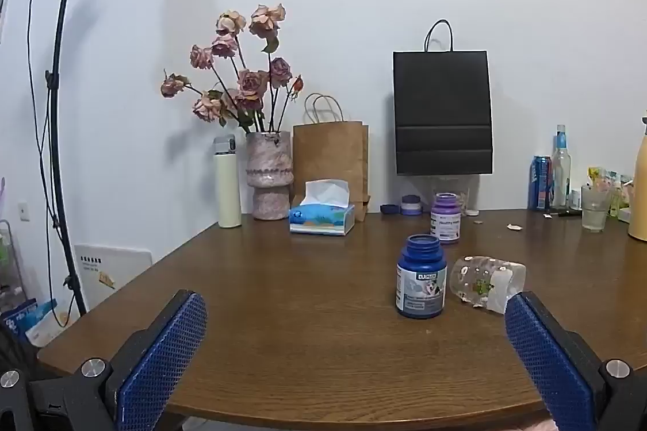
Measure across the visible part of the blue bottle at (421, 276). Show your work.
Actual size ≈ 6.2 cm
Opposite edges: (396, 275), (446, 277)
Size in pixels = √((446 - 396)² + (277 - 275)²) = 50 px
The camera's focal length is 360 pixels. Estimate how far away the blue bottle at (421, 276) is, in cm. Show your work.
Distance = focal length × actual size / size in pixels = 360 × 6.2 / 50 = 44.6 cm
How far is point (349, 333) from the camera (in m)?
0.398
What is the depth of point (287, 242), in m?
0.756
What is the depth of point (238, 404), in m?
0.266
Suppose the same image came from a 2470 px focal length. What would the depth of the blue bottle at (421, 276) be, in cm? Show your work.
Distance = focal length × actual size / size in pixels = 2470 × 6.2 / 50 = 306.3 cm
